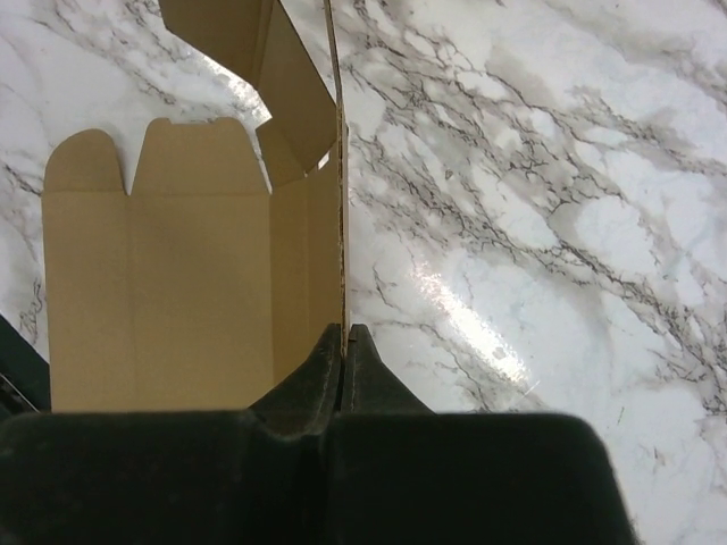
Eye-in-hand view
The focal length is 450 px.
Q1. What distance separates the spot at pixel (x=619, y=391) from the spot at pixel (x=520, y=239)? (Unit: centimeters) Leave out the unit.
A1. 12.5

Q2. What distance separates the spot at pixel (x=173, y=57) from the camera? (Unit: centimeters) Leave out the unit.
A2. 28.0

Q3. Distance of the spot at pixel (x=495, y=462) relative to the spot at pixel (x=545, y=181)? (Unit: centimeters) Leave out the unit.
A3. 29.5

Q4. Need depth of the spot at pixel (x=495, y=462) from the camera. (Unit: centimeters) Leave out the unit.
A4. 3.2

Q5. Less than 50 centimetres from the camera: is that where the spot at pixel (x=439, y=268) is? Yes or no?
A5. yes

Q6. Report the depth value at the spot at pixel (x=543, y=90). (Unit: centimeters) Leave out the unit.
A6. 29.3

